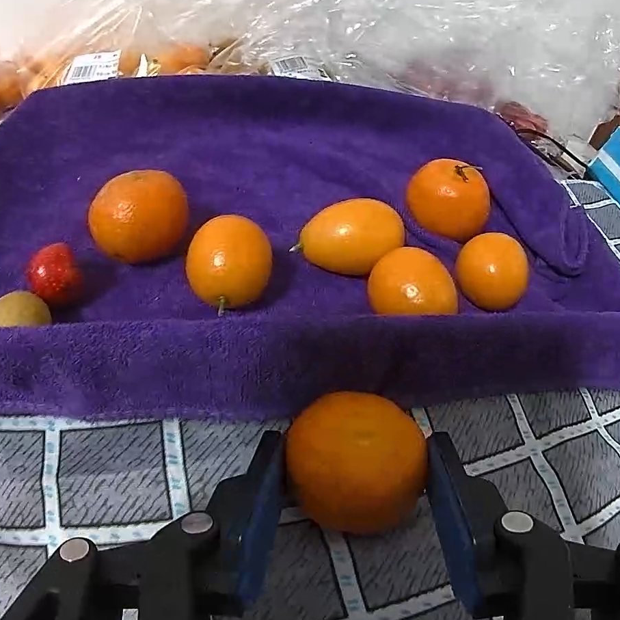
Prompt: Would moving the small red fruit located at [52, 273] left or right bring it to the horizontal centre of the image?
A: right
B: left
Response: A: right

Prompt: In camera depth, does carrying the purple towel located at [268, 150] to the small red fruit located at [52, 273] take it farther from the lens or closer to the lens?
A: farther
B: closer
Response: B: closer

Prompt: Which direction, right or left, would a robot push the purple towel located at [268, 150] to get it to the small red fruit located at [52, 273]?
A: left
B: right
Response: A: left

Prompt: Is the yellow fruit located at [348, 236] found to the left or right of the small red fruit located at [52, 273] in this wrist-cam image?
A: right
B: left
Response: A: right

